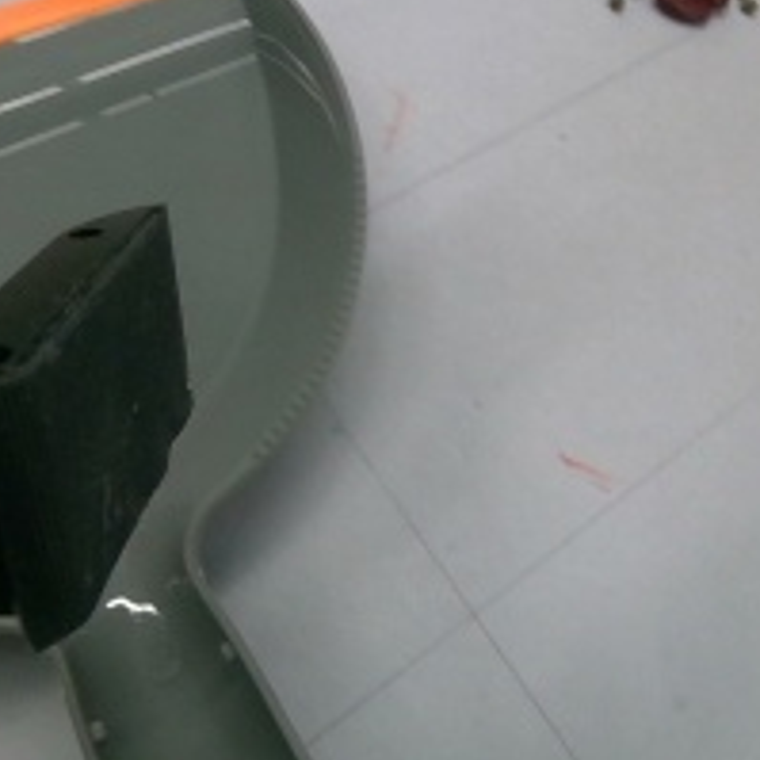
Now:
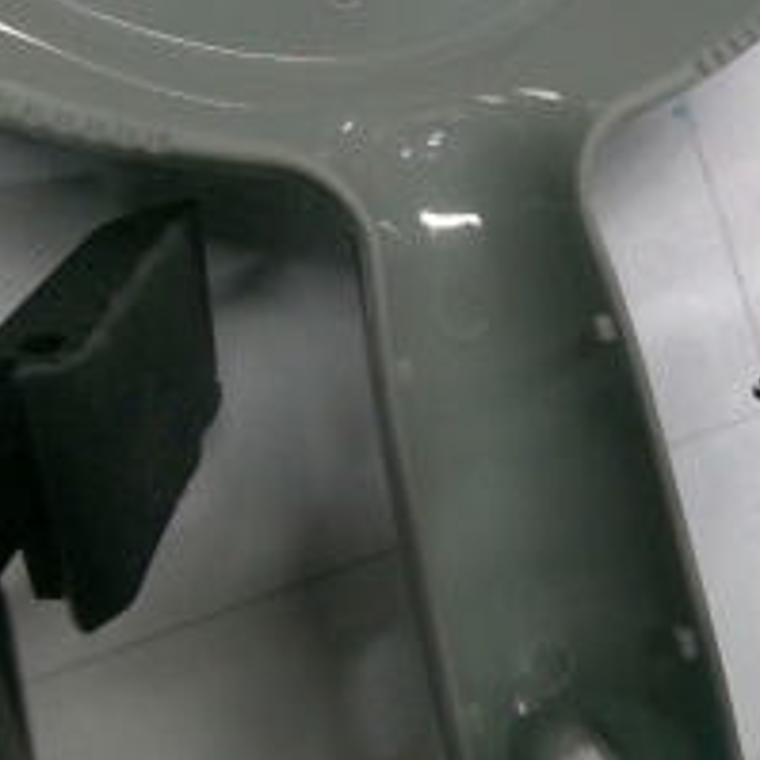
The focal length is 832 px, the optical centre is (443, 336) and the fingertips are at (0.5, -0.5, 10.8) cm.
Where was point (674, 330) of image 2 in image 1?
[377, 590]
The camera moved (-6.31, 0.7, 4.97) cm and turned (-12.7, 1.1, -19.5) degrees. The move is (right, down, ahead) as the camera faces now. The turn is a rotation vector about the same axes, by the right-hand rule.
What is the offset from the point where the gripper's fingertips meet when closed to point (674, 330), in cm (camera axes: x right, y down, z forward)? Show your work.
In image 1: (377, 590)
Lens distortion: small
Corrected for the turn = (377, 590) rotated by (12.7, -1.1, 19.5) degrees = (316, 365)
Parallax in x = 316 - 674 = -358 px
Pixels from centre = 316 - 443 = -127 px
Depth = (focal length * move right - pixels from centre * move ahead) / parallax = (832 * (-6.31) - (-127) * 4.97) / (-358) = (-5249.92 - (-631.19)) / (-358) = -4618.73 / (-358) = 12.9 cm
Right of the camera = (x - centre x) * depth / focal length = (674 - 443) * 12.9 / 832 = 3.6 cm
Down from the camera = (y - centre y) * depth / focal length = (330 - 336) * 12.9 / 832 = -0.1 cm
From the fingertips = (right, down, depth) - fingertips = (3.6, -0.1, 12.9) - (0.5, -0.5, 10.8) = (3.1, 0.4, 2.1) cm
Between the fingers? no
